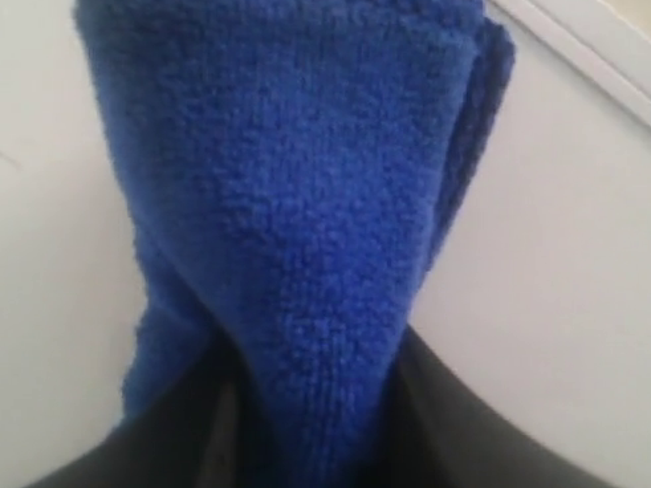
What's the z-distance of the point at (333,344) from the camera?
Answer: 9.4 centimetres
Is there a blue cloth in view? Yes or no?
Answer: yes
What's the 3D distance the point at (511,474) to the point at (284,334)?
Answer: 3.6 centimetres
